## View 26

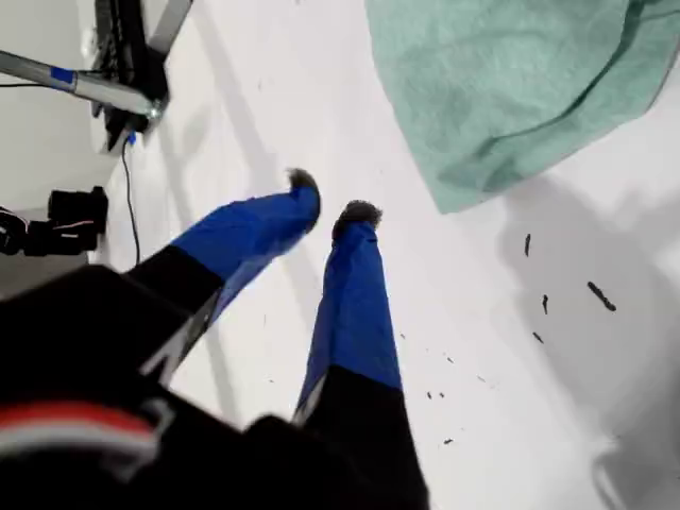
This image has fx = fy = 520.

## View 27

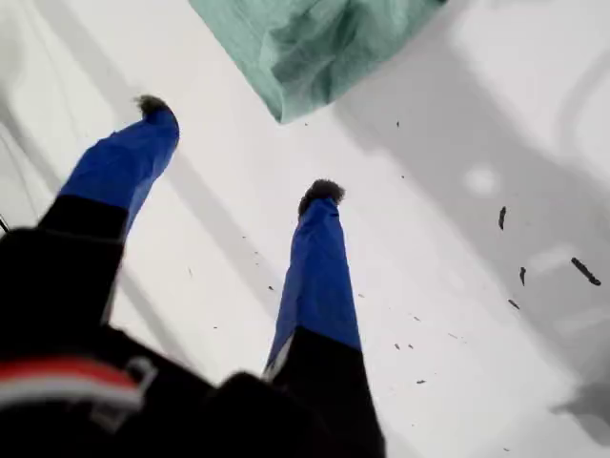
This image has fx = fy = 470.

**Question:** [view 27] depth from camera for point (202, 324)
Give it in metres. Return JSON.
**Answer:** {"value_m": 0.403}

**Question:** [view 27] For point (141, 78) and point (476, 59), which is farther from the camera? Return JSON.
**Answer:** {"value": "point (141, 78)"}

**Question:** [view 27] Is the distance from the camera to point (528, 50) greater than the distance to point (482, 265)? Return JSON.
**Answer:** {"value": false}

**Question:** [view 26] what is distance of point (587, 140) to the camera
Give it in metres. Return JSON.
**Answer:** {"value_m": 0.245}

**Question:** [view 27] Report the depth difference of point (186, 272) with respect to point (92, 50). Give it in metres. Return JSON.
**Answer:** {"value_m": 0.068}

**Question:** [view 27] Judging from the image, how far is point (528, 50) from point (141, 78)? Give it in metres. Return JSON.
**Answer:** {"value_m": 0.225}

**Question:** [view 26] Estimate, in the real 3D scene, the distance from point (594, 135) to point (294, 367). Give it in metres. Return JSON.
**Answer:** {"value_m": 0.261}

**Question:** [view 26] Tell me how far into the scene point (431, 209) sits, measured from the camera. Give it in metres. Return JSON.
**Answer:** {"value_m": 0.303}

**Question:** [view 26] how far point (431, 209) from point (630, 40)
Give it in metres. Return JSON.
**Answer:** {"value_m": 0.124}

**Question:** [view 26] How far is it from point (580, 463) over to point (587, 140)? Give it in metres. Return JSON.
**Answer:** {"value_m": 0.150}

